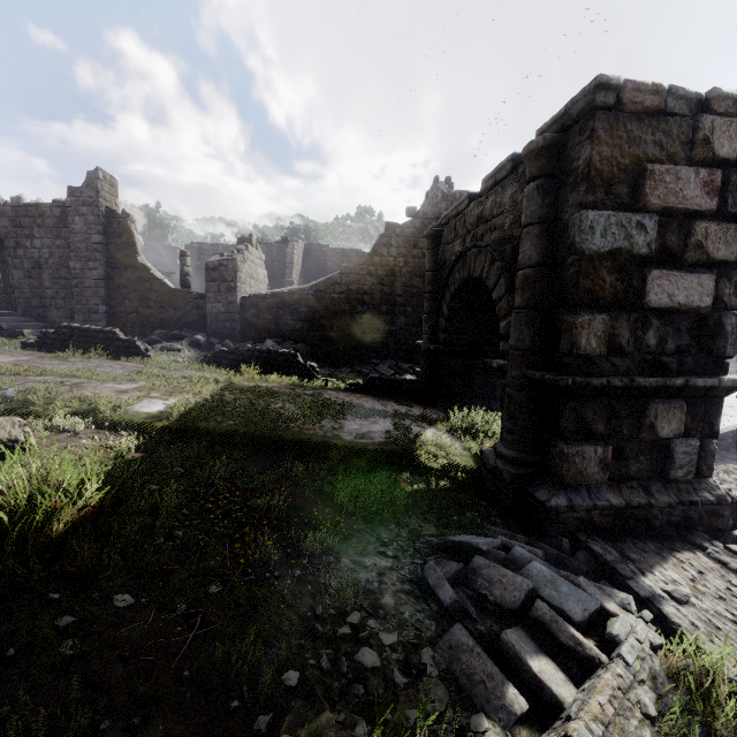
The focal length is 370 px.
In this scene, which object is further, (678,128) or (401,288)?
(401,288)

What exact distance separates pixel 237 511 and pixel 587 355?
5.06 metres

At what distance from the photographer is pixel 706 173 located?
15.9ft

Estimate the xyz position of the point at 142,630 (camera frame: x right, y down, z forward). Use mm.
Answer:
(-1702, 1970, 2771)

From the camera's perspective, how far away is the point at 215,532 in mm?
4078

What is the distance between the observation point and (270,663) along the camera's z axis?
280 cm

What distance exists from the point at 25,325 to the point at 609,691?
19.8 metres

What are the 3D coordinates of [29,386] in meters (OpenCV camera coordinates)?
(-6.12, 0.32, 6.65)

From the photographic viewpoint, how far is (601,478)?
5.35 m

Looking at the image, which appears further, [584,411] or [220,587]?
[584,411]

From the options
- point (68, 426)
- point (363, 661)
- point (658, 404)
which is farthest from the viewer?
point (68, 426)

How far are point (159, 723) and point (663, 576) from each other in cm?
535

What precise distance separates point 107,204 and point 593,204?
18.2 meters

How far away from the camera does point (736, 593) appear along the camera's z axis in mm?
4273

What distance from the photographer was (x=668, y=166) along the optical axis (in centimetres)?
478

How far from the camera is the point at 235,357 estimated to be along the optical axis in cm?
1107

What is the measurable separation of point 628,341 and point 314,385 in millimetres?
7656

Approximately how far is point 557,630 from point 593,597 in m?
0.67

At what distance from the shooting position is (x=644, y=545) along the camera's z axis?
5148 millimetres

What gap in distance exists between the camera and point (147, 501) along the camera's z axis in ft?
13.0

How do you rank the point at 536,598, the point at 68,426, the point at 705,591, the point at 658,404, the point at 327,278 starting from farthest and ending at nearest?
the point at 327,278 > the point at 68,426 > the point at 658,404 > the point at 705,591 > the point at 536,598

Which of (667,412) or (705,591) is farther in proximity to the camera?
(667,412)

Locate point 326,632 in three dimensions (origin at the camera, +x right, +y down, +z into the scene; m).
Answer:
(-0.36, 2.28, 3.18)
